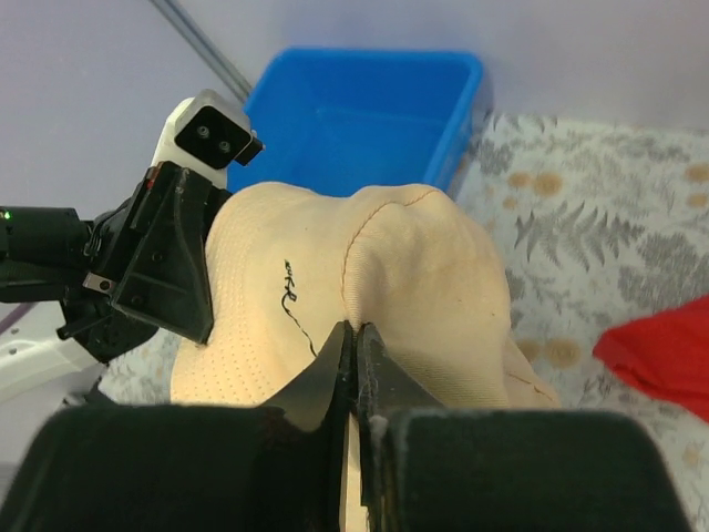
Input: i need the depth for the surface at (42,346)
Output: 35.0 cm.
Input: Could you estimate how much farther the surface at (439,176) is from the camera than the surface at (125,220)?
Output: 28.3 cm.
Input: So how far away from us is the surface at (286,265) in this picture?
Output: 18.8 cm.
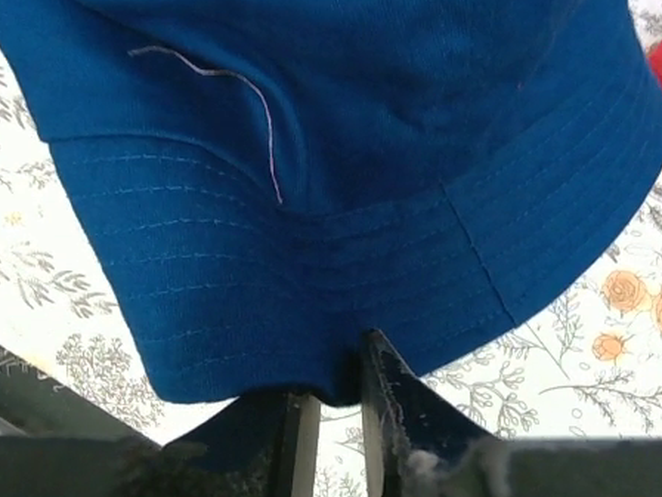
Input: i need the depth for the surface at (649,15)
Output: 41.4 cm.
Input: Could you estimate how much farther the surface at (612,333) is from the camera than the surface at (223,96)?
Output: 22.7 cm.
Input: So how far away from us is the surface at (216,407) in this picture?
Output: 36.4 cm.
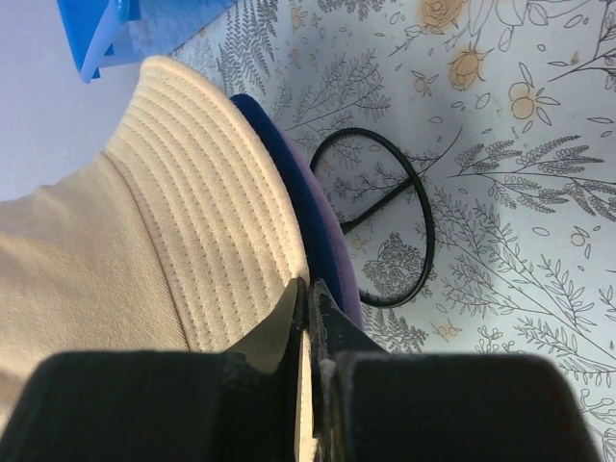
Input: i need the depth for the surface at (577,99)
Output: 16.0 cm.
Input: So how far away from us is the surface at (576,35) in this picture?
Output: 15.5 cm.
